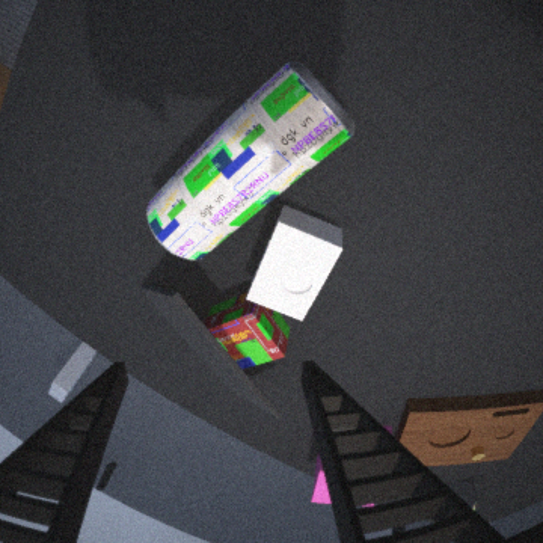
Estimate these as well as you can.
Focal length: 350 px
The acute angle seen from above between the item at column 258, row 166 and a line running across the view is 42°.
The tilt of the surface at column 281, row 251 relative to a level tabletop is 0°.
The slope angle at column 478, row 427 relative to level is 1°.
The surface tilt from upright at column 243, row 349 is 90°.
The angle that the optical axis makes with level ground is 56°.
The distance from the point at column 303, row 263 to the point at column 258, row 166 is 3in.
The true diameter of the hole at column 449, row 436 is 2in.
